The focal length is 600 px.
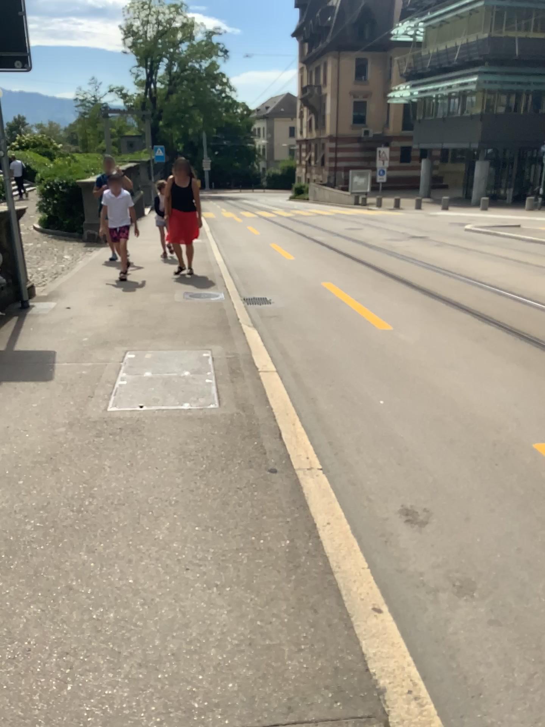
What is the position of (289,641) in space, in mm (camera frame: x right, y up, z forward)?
(60, -947, 1972)

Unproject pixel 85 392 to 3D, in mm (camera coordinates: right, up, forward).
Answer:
(-1329, -260, 4254)

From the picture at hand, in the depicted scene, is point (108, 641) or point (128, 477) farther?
point (128, 477)

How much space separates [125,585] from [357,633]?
2.84 ft

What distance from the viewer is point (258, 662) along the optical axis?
1887 mm

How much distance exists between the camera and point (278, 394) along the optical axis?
4.21 m

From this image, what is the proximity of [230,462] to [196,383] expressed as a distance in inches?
52.0

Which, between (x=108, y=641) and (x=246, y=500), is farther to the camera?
(x=246, y=500)

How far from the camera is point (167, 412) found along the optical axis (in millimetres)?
3881

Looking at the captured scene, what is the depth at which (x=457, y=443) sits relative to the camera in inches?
144

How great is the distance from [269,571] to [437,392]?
2494 millimetres

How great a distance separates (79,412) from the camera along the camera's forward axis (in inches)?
152

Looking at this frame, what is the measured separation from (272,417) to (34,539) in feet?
5.64

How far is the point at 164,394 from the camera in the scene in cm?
420

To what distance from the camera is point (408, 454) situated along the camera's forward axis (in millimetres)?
3496

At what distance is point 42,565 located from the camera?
7.63 ft

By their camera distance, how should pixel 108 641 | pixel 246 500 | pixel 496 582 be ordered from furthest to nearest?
pixel 246 500
pixel 496 582
pixel 108 641

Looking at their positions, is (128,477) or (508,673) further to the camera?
(128,477)

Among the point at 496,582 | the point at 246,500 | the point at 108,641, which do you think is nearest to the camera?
the point at 108,641

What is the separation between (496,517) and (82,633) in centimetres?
192

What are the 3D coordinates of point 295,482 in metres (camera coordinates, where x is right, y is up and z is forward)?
(0.12, -0.65, 3.03)

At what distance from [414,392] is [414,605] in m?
2.31

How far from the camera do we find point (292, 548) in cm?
248
